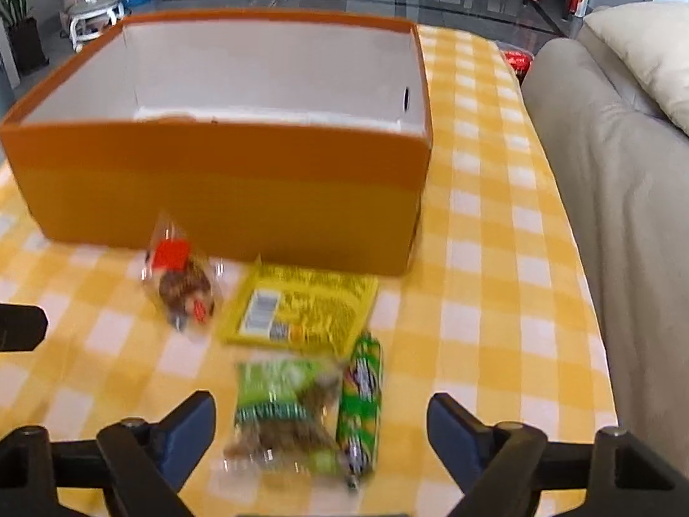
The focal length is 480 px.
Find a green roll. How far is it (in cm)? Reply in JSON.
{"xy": [362, 406], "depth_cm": 24.6}
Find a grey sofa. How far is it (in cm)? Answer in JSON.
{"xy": [677, 267], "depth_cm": 39.6}
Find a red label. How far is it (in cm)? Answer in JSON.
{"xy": [182, 283], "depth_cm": 28.1}
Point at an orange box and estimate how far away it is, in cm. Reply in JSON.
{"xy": [217, 179], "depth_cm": 27.8}
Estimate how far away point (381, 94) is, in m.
0.437
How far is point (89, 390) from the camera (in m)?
0.266
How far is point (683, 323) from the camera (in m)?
0.365
